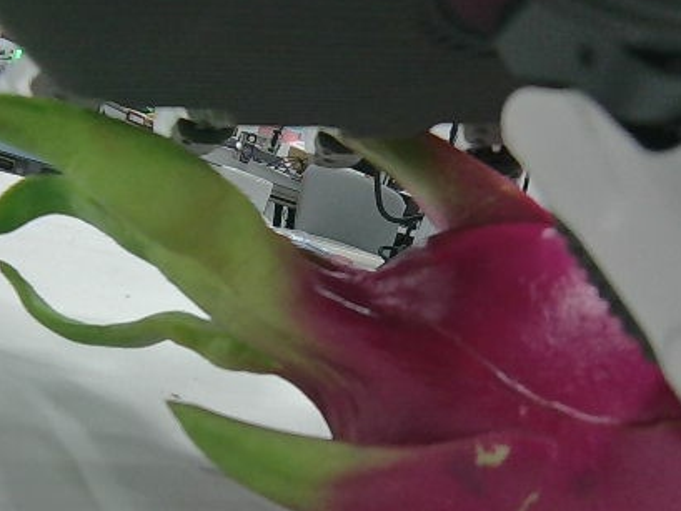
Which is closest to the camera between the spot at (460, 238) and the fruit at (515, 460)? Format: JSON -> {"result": "fruit at (515, 460)"}
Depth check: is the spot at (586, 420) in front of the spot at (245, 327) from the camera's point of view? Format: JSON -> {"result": true}
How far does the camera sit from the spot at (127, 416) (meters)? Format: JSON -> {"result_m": 0.219}
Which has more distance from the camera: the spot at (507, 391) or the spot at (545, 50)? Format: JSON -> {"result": "spot at (507, 391)"}
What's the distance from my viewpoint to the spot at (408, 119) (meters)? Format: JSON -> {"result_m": 0.101}
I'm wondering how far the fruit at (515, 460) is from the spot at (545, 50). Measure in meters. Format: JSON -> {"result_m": 0.083}
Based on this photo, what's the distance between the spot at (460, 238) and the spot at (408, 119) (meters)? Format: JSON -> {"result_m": 0.073}
